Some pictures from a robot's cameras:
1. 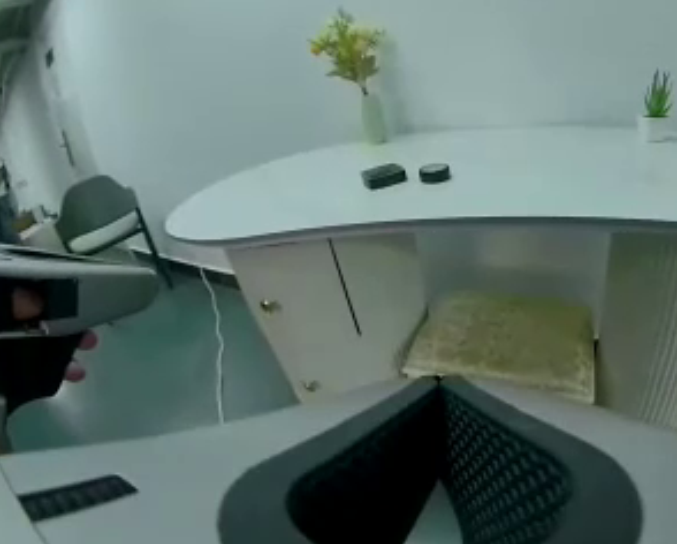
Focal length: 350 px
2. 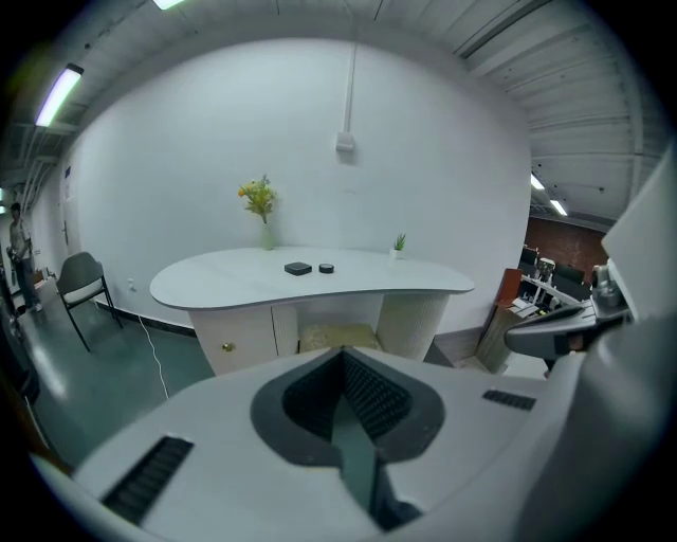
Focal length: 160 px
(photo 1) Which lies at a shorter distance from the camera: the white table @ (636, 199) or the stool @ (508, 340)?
the white table

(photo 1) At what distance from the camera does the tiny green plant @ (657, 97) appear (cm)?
40.5 centimeters, roughly.

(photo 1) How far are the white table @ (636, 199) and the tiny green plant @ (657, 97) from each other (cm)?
31.9 centimeters

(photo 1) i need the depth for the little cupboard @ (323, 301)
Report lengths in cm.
Approximately 65.2 centimeters.

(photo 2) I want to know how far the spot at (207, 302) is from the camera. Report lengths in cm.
Roughly 30.3 centimeters.

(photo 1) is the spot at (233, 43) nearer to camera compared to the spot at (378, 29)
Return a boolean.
false

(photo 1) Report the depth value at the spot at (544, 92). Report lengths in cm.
65.3 centimeters, roughly.

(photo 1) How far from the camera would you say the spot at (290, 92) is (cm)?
Roughly 109.5 centimeters from the viewpoint.

